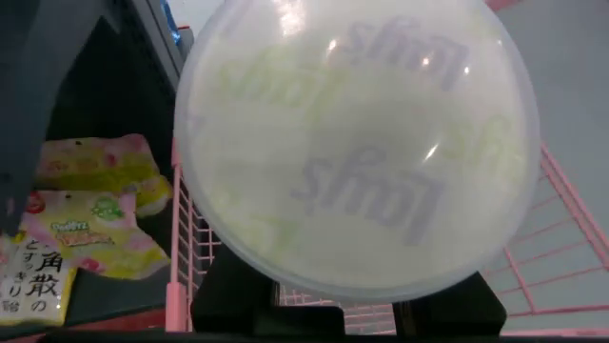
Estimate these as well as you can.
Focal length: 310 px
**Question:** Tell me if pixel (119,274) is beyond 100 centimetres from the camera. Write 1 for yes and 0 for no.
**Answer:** 0

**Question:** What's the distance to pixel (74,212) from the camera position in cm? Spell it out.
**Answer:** forty centimetres

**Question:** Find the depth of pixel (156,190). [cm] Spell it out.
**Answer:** fifty-three centimetres

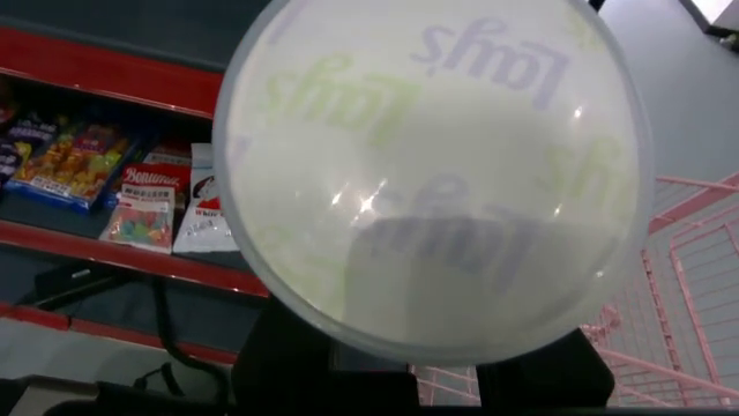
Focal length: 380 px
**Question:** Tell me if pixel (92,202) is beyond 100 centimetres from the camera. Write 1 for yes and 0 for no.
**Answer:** 0

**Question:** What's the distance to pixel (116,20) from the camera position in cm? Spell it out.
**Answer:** thirty-five centimetres

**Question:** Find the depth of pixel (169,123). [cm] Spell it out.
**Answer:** eighty-one centimetres

